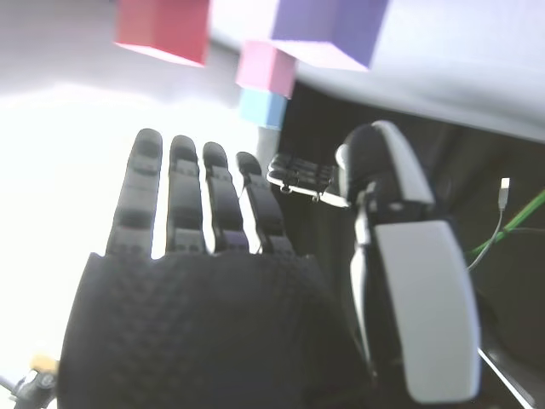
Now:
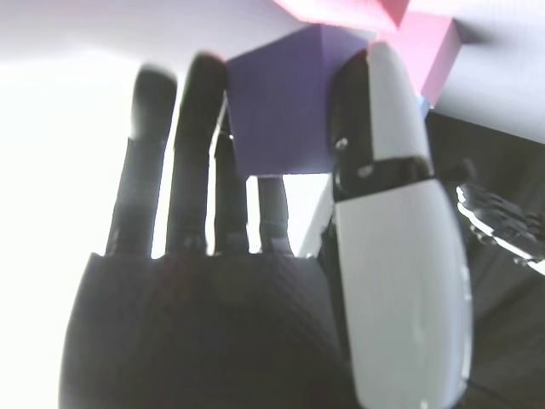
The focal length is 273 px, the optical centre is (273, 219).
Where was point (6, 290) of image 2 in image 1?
[18, 241]
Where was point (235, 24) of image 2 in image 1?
[151, 57]
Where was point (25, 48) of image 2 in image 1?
[22, 88]
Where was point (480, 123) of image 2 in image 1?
[372, 104]
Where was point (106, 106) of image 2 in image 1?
[73, 117]
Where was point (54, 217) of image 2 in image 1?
[46, 190]
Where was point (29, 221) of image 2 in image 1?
[31, 192]
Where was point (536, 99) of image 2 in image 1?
[367, 81]
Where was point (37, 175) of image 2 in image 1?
[34, 163]
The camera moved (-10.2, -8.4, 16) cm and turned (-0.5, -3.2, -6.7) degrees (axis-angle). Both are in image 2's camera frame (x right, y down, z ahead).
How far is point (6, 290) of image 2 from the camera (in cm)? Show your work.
In image 1: (18, 241)
Lens distortion: too large to triangulate
Depth ≈ 24.6 cm
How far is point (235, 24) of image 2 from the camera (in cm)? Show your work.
In image 1: (151, 57)
Lens distortion: too large to triangulate
Depth ≈ 27.7 cm
